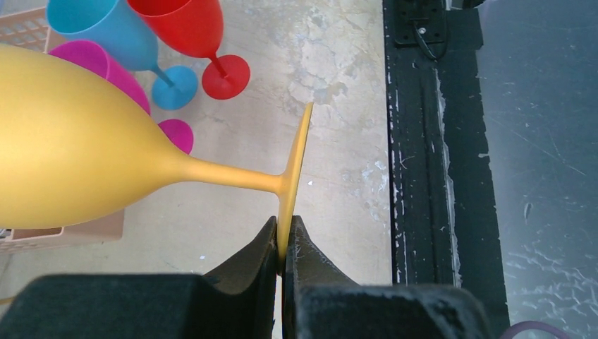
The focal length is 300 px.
1. is pixel (x=378, y=29) closer than 30 inches to the camera
(yes/no)
Yes.
2. From where this photo was taken, how far away is pixel (x=478, y=31)?
I'd estimate 15.7 inches.
3. Pixel (x=38, y=233) vs pixel (x=176, y=175): is the first one farther from the camera? (yes/no)
Yes.
4. Find the distance between pixel (x=236, y=212) and the camera.
15.3 inches or so.
